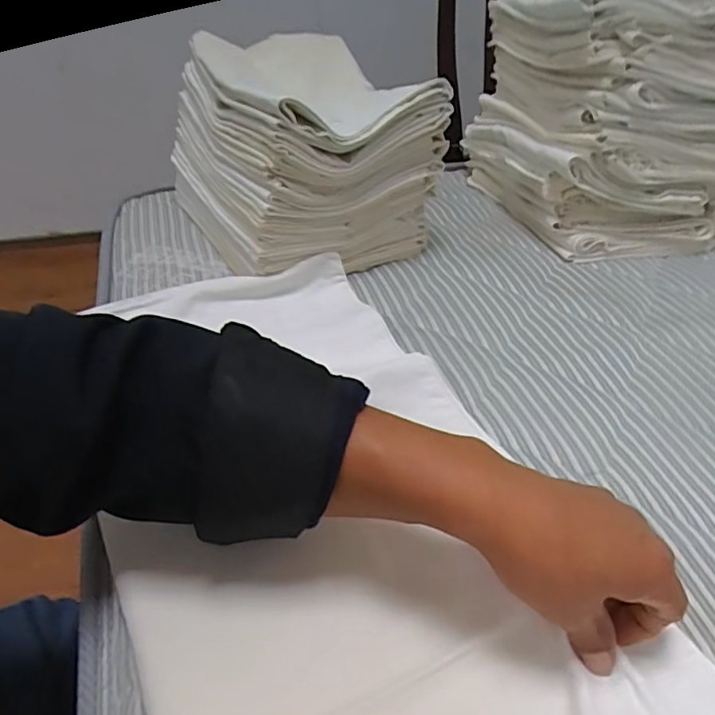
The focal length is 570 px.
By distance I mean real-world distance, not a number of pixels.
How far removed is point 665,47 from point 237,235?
1.284 ft

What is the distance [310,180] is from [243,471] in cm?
24.6

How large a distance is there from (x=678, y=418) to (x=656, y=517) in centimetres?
11.0

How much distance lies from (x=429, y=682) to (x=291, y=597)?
87 millimetres

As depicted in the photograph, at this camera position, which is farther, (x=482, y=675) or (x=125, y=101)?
(x=125, y=101)

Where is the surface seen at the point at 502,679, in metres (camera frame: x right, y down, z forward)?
(0.078, 0.173, 0.305)

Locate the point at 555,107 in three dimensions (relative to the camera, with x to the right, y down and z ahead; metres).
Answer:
(0.198, -0.251, 0.570)

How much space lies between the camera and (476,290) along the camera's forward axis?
1.797 feet

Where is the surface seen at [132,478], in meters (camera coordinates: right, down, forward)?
(-0.113, 0.061, 0.286)

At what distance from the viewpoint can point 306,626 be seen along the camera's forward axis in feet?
1.034

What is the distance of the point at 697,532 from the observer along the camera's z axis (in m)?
0.385

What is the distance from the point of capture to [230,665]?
294 mm

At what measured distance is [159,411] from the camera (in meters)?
0.268

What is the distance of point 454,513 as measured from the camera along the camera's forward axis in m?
0.276

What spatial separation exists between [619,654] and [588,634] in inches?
1.36

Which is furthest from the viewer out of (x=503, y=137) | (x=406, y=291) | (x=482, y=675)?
(x=503, y=137)

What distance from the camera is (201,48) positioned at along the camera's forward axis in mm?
422

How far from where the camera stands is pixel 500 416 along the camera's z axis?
446mm

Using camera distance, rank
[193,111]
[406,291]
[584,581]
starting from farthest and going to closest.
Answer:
[406,291] > [193,111] > [584,581]

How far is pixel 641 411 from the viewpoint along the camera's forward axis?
46.2 cm

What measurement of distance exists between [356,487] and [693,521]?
25.7 centimetres

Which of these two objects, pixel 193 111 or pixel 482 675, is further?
pixel 193 111

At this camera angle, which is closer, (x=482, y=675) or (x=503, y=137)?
(x=482, y=675)
